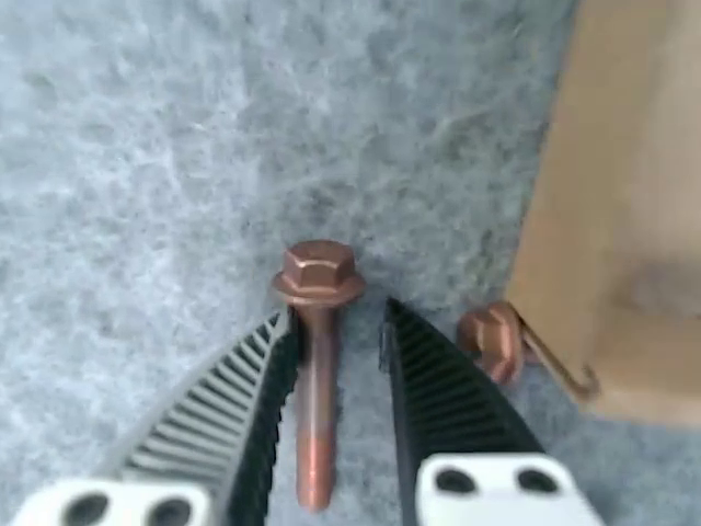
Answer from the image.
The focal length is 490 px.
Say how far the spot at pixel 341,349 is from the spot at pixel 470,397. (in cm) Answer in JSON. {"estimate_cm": 4}
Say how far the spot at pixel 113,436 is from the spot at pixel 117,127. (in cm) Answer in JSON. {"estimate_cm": 8}
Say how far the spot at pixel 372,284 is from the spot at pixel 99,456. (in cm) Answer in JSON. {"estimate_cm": 9}
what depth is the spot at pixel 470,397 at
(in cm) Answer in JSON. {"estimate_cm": 9}
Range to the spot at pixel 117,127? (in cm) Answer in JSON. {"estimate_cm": 11}
